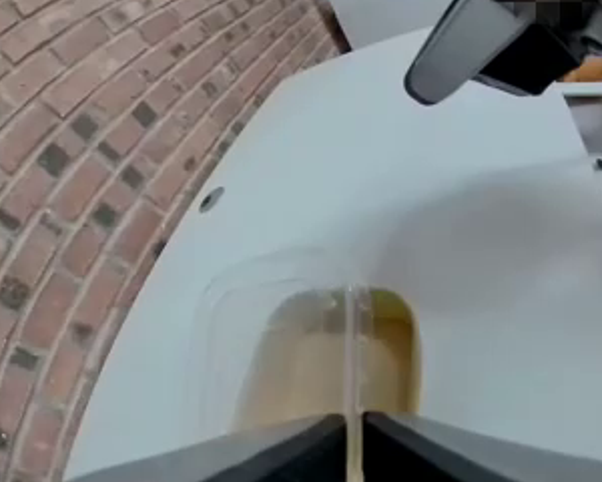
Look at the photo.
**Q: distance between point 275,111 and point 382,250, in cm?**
I'd say 51.3 cm.

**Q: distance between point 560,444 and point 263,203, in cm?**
I'd say 41.3 cm.

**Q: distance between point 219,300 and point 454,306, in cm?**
I'd say 26.1 cm.

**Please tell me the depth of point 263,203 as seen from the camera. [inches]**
Approximately 17.0 in.

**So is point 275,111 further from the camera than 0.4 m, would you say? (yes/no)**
yes

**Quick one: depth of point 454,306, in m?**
It's 0.199 m away.

